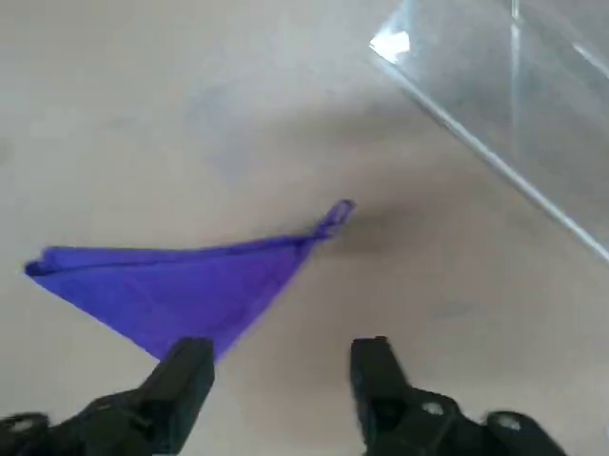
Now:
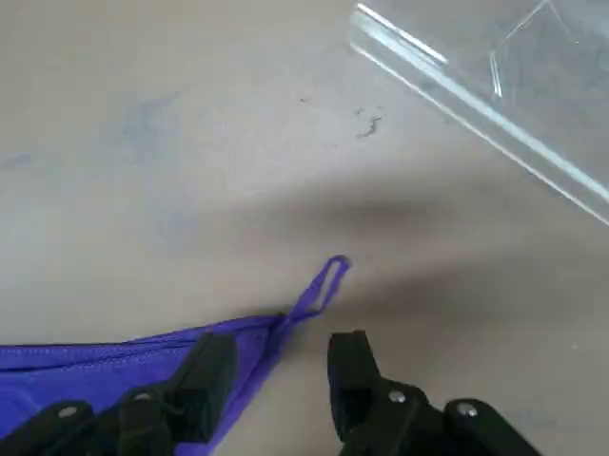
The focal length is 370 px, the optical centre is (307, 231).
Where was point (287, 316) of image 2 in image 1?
[309, 237]
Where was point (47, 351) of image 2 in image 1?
[145, 253]
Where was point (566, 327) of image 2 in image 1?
[489, 251]
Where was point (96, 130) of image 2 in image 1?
[179, 103]
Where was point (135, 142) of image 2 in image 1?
[208, 113]
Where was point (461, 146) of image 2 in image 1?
[435, 131]
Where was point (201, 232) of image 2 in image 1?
[254, 178]
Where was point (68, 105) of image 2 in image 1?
[158, 83]
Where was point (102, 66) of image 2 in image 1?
[184, 56]
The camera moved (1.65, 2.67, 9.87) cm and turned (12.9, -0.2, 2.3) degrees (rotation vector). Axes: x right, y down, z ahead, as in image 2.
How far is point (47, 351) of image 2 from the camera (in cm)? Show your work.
Same point in image 1: (145, 253)
Lens distortion: small
Without the rotation = (145, 253) rotated by (-12.9, 0.2, -2.3) degrees = (143, 346)
Shift in x = 143 - 47 = 96 px
Pixels from centre = 143 - 307 = -164 px
Depth = (focal length * move right - pixels from centre * move ahead) / shift = (370 * 1.65 - (-164) * 9.87) / 96 = (610.5 - (-1618.68)) / 96 = 2229.18 / 96 = 23.2 cm
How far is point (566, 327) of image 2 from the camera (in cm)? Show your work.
Same point in image 1: (489, 251)
Lens distortion: small
Without the rotation = (489, 251) rotated by (-12.9, 0.2, -2.3) degrees = (500, 329)
Shift in x = 500 - 566 = -66 px
Pixels from centre = 500 - 307 = 193 px
Depth = (focal length * move right - pixels from centre * move ahead) / shift = (370 * 1.65 - 193 * 9.87) / (-66) = (610.5 - 1904.91) / (-66) = -1294.41 / (-66) = 19.6 cm
